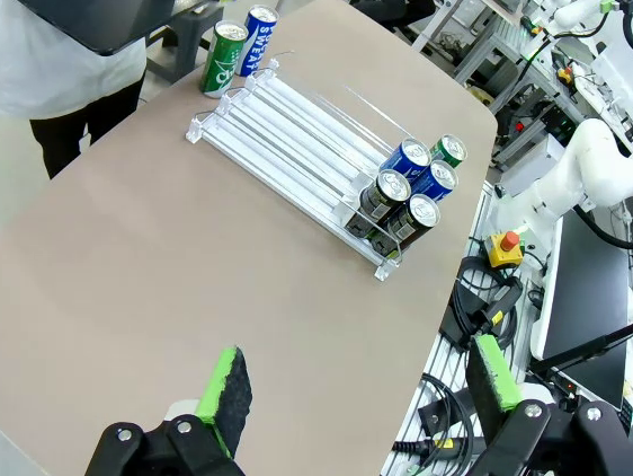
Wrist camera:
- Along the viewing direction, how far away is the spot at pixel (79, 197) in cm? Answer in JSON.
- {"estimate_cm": 48.5}
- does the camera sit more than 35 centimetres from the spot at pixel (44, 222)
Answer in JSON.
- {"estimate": true}
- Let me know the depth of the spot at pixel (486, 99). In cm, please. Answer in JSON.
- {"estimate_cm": 241.1}
